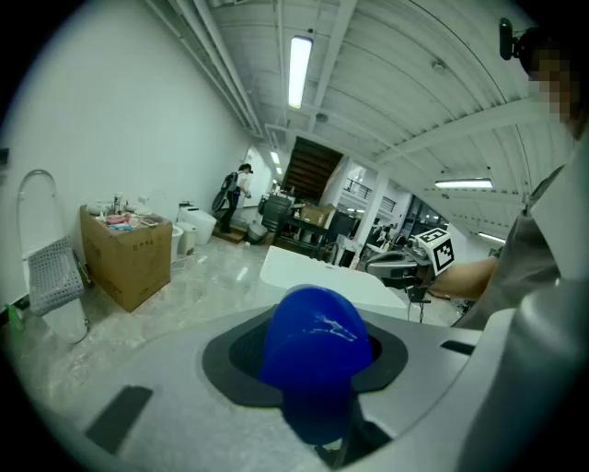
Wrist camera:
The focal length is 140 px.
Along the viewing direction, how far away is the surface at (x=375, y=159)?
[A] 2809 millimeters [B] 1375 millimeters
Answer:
[A] 2809 millimeters
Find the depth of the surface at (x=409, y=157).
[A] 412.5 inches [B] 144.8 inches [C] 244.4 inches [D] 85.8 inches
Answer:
[D] 85.8 inches
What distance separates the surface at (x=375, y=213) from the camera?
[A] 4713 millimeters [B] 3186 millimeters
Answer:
[B] 3186 millimeters
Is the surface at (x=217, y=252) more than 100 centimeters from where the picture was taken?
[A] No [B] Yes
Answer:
[B] Yes
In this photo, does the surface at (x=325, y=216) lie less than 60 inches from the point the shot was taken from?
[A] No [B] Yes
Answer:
[A] No
